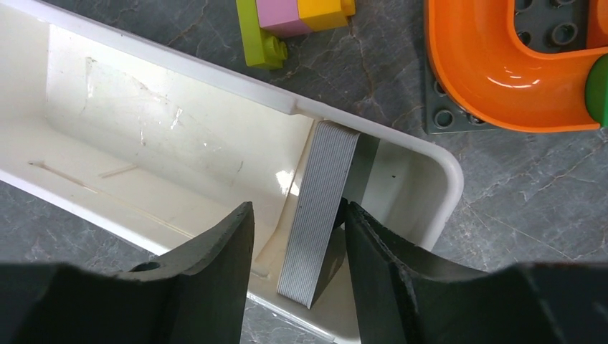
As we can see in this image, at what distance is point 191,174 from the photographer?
0.205m

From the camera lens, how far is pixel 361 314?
0.358 feet

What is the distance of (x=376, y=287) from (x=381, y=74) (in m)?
0.119

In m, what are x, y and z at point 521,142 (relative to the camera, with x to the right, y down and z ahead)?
(0.112, -0.016, 0.158)

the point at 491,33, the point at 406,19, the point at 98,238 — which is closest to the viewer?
the point at 491,33

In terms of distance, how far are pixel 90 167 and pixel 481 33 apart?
0.226 metres

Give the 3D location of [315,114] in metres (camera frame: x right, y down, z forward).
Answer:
(0.005, -0.023, 0.122)

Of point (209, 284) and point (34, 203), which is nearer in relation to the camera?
point (209, 284)

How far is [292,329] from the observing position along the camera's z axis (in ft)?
0.726

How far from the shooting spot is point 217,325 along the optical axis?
0.084 meters

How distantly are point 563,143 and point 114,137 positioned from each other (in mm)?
266

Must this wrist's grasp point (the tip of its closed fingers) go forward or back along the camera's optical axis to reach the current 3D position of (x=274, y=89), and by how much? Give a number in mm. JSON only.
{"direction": "back", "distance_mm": 28}

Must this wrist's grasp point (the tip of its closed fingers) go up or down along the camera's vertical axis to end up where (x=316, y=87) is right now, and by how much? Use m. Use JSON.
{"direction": "up", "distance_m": 0.066}

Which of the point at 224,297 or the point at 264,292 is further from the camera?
the point at 264,292

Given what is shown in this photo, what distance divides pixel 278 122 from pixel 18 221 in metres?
0.258

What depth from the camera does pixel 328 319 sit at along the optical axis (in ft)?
0.473

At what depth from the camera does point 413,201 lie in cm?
15.2

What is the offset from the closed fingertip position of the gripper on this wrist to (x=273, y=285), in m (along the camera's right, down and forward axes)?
(-0.013, 0.039, 0.004)

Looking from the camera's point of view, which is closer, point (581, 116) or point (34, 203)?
point (581, 116)

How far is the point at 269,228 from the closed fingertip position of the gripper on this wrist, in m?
0.053

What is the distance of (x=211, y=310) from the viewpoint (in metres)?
0.079

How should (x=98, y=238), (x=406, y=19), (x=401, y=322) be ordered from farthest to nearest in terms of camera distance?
1. (x=98, y=238)
2. (x=406, y=19)
3. (x=401, y=322)

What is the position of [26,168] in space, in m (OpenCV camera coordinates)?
(-0.154, -0.002, 0.171)

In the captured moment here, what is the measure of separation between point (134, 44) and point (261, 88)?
5.9 centimetres

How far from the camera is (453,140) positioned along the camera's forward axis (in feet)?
0.544

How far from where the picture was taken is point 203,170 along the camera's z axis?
20.3 centimetres

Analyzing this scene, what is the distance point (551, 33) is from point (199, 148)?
0.192 metres
